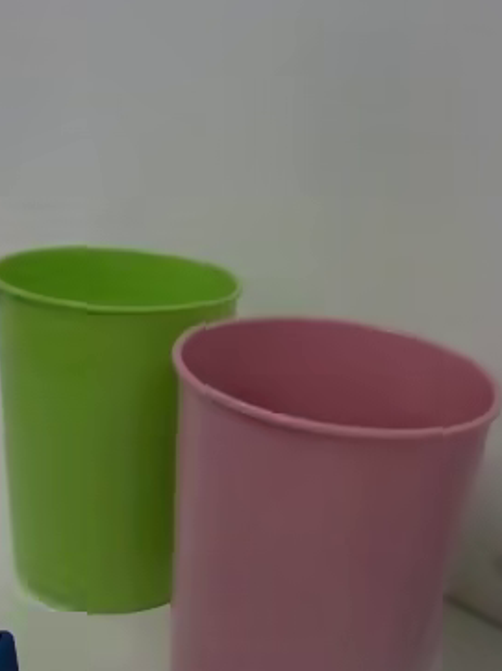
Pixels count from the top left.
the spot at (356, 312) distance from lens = 55.8 cm
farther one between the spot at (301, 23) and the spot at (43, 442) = the spot at (301, 23)
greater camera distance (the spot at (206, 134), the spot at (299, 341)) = the spot at (206, 134)
